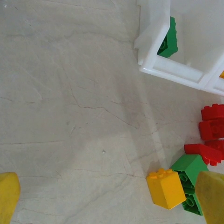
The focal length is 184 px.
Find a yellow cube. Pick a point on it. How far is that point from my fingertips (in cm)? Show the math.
Where the fingertips would meet: at (107, 182), depth ≈ 9.3 cm
Yellow cube: at (166, 187), depth ≈ 23.4 cm
Ahead = object depth - fingertip depth = 23.4 - 9.3 = 14.1 cm
Right of the fingertips ≈ 7.8 cm
Down from the fingertips ≈ 6.1 cm
Total distance = sqrt(ahead^2 + right^2 + down^2) = sqrt(14.1^2 + 7.8^2 + 6.1^2) = 17.2 cm
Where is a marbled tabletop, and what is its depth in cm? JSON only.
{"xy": [52, 93], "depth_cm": 23.5}
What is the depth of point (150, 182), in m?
0.249
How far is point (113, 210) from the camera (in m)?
0.233
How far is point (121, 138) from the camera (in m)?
0.259
